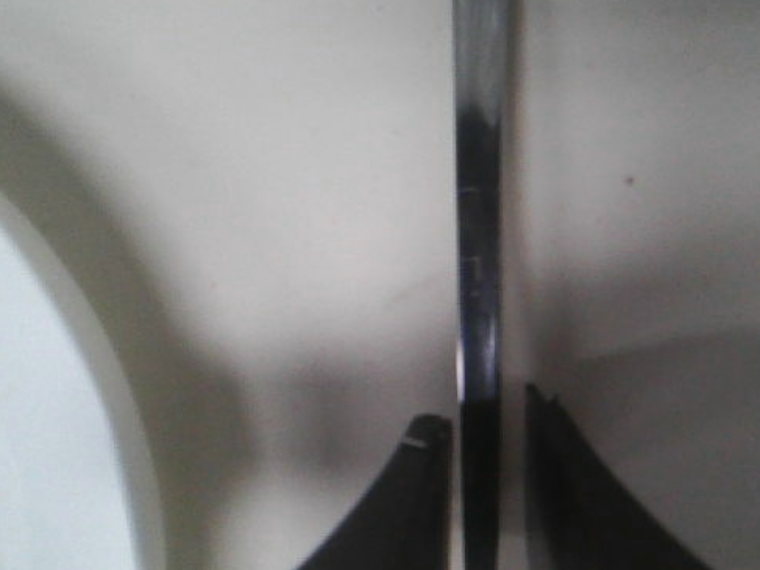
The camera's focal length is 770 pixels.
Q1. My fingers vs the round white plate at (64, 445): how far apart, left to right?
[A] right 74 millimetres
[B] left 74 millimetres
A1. [B] left 74 millimetres

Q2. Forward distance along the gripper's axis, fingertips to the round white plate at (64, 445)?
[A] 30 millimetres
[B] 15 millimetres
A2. [B] 15 millimetres

